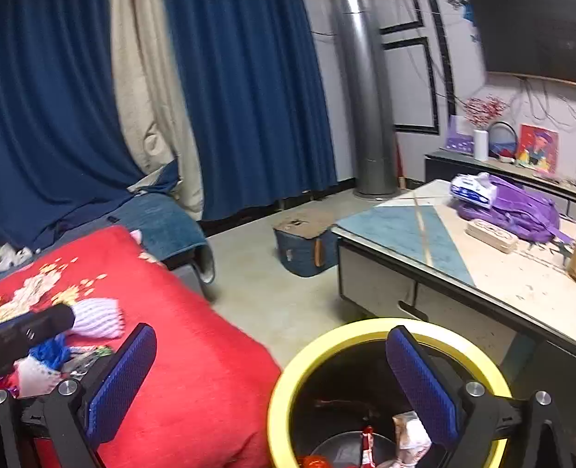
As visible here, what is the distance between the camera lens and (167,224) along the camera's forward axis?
104.1 cm

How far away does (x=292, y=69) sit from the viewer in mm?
1914

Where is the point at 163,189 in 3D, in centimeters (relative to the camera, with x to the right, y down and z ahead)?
(-71.9, -26.5, 152.7)

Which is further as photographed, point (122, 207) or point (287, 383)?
point (122, 207)

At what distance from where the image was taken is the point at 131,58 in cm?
130.0

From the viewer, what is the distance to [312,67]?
6.353 ft

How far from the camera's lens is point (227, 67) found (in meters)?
1.691

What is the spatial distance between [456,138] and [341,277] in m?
1.563

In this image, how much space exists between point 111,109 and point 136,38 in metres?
0.514

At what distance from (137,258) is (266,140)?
5.537 feet

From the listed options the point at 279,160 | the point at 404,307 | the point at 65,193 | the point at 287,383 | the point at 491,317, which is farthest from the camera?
the point at 279,160

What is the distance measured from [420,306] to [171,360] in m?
0.616

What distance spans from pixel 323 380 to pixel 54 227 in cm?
161.4

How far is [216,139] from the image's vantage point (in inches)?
71.60

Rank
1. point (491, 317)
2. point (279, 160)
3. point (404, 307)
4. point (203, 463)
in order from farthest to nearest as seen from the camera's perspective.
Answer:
point (279, 160), point (404, 307), point (491, 317), point (203, 463)

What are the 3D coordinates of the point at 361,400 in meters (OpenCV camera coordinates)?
(0.119, 0.257, 0.379)

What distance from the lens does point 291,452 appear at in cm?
19.4

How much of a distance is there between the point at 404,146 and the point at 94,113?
236.5 centimetres

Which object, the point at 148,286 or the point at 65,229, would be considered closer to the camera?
the point at 148,286

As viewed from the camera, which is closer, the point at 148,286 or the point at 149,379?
the point at 149,379

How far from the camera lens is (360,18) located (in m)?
1.697

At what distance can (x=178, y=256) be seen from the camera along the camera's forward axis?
107.1cm

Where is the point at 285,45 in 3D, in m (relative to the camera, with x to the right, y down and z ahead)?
(0.000, -1.456, 1.833)
